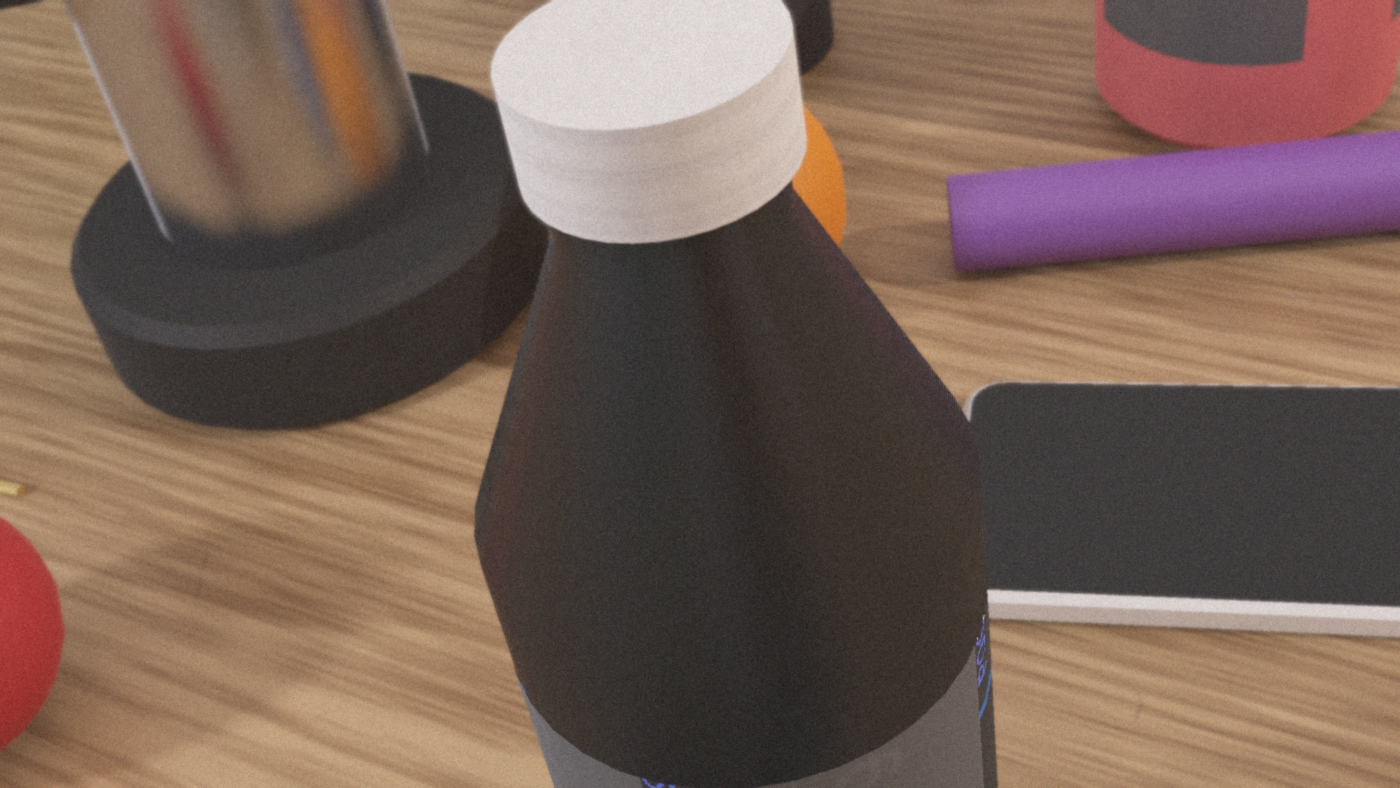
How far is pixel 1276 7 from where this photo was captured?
437mm

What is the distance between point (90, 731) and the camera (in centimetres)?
37.7

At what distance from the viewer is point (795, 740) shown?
19.3 centimetres

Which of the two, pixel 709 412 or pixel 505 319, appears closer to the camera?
pixel 709 412

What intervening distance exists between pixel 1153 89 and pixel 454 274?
7.72 inches

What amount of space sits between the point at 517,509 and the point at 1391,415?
0.837ft

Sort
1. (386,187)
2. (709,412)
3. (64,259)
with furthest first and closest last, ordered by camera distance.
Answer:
1. (64,259)
2. (386,187)
3. (709,412)

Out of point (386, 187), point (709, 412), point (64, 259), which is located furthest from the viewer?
point (64, 259)

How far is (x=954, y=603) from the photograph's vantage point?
7.77 inches

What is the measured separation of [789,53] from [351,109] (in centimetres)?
27.9

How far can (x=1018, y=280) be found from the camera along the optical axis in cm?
44.7

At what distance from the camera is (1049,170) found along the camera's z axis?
0.438m

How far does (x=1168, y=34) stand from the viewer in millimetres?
454

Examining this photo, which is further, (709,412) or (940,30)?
(940,30)

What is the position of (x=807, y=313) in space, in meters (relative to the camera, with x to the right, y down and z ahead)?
(0.011, -0.008, 0.179)

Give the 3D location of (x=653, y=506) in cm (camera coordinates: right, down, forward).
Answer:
(-0.5, 1.2, 18.0)

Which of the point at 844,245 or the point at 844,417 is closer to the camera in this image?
the point at 844,417

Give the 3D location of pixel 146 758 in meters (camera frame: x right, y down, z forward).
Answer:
(-0.119, 0.078, 0.369)

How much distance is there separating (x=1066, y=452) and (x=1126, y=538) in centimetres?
2.9

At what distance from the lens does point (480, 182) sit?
0.455 m

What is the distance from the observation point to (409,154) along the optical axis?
450 millimetres

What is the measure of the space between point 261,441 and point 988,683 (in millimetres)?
269

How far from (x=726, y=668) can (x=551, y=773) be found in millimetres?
51
